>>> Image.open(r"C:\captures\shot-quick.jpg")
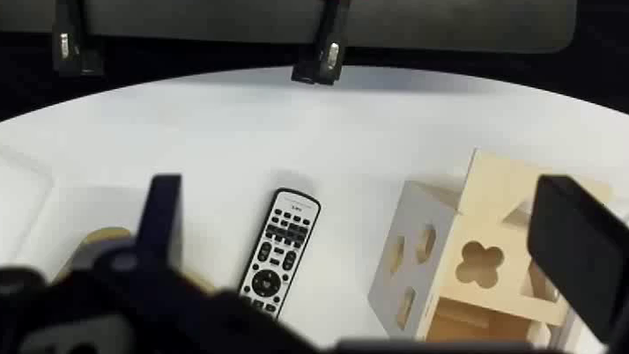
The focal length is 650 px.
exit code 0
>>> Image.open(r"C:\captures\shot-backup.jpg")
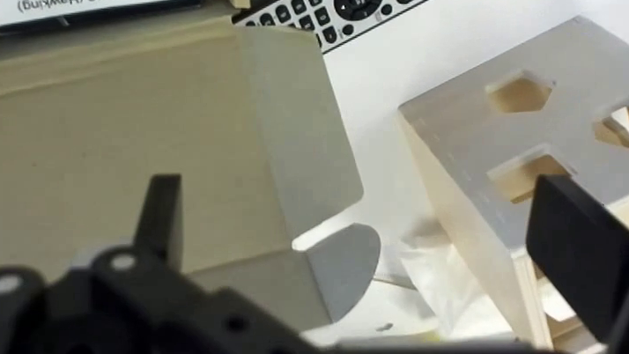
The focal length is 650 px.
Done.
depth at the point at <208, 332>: 9 centimeters.
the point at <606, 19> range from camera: 48 centimeters.
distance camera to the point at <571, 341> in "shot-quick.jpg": 63 centimeters.
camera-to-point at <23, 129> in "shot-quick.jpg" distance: 63 centimeters.
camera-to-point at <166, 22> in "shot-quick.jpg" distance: 49 centimeters.
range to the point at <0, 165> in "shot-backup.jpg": 29 centimeters.
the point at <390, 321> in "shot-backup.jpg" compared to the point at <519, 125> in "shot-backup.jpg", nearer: The point at <519, 125> in "shot-backup.jpg".
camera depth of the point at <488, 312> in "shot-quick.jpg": 67 centimeters.
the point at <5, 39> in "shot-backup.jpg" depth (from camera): 31 centimeters.
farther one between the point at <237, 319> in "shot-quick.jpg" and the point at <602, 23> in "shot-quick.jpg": The point at <602, 23> in "shot-quick.jpg".
